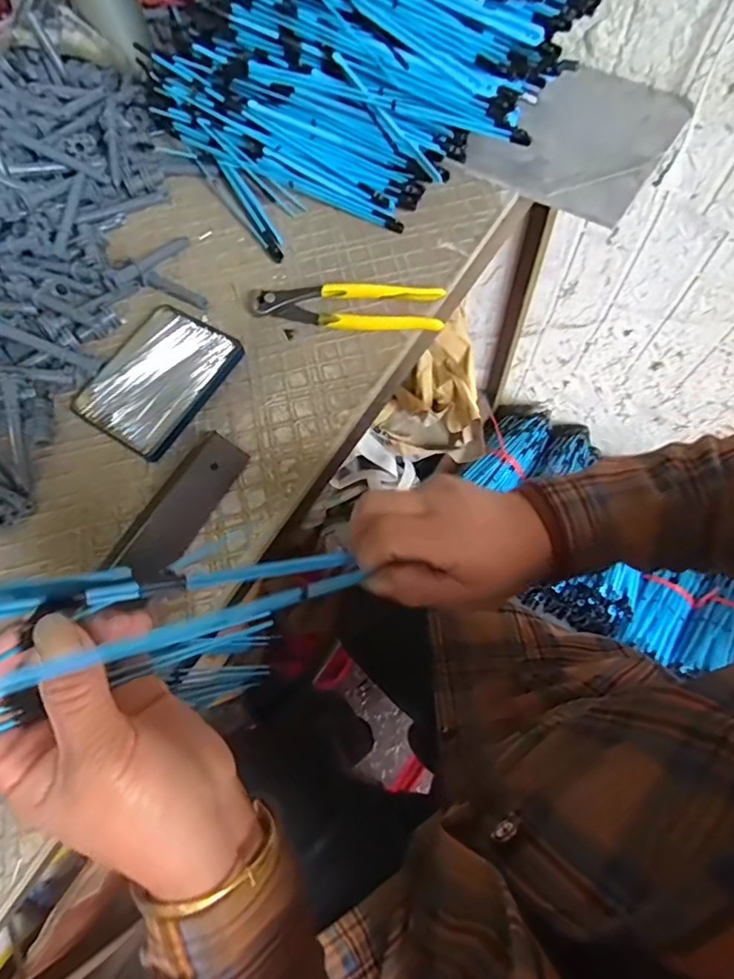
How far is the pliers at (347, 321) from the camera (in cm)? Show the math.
Opposite edges: (249, 296), (445, 296)
True span across the view ≈ 17.5 cm
Apparent span = 445 − 249 = 196 px
Focal length ≈ 540 px
Depth = focal length × true span ÷ apparent span = 540 × 17.5 ÷ 196 = 48.2 cm
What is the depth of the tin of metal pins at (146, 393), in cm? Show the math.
Opposite edges: (205, 322), (108, 437)
True span across the view ≈ 13.0 cm
Apparent span = √((205 − 108)² + (437 − 322)²) = 150 px
Depth = focal length × true span ÷ apparent span = 540 × 13.0 ÷ 150 = 46.8 cm
